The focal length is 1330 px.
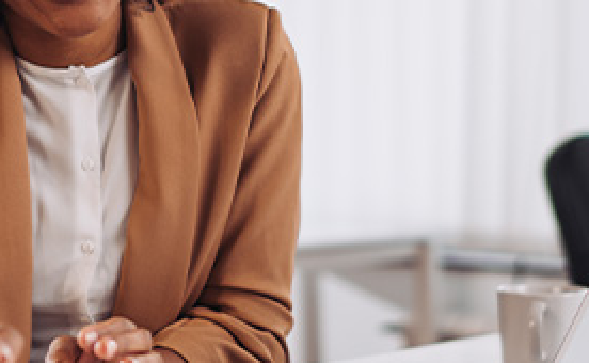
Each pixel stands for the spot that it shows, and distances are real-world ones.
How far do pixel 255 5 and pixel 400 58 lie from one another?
230 cm

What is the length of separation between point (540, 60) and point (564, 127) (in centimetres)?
18

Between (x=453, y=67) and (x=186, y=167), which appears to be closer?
(x=186, y=167)

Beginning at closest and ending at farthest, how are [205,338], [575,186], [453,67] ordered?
[205,338]
[575,186]
[453,67]

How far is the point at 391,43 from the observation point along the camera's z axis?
12.4 ft

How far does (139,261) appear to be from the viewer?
1355 millimetres

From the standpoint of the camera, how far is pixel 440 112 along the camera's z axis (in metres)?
3.70

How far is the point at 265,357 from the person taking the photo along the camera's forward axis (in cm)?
134

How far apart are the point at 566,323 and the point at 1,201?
58cm

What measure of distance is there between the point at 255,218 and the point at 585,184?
32.8 inches

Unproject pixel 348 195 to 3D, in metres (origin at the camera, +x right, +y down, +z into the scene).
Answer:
(0.16, 0.04, 3.93)

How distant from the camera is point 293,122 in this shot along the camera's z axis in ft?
4.85

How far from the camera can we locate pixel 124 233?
1.41 m

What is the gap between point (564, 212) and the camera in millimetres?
2067

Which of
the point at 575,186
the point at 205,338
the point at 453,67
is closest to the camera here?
the point at 205,338

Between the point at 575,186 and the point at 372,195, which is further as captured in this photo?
the point at 372,195

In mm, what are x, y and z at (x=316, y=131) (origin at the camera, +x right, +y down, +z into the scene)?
(67, -151, 3995)

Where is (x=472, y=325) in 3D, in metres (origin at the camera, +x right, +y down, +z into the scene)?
(0.48, 0.39, 3.64)

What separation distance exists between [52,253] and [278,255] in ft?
0.78

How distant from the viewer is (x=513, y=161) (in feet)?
11.7

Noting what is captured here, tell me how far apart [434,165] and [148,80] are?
237 cm

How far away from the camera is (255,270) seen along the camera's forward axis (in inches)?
55.4
